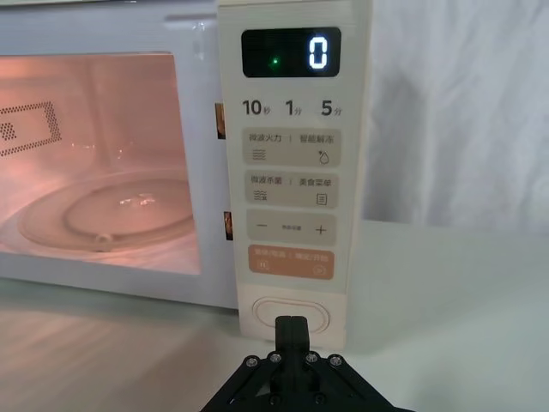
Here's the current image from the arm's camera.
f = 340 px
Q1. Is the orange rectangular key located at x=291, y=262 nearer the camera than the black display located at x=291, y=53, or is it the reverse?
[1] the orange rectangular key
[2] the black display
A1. [2] the black display

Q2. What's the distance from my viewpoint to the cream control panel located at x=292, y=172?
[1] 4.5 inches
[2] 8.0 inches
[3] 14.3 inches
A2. [2] 8.0 inches

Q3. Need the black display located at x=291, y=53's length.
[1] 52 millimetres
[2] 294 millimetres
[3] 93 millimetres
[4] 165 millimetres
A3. [1] 52 millimetres

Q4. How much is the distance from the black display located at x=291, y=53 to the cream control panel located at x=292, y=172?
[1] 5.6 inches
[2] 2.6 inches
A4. [2] 2.6 inches

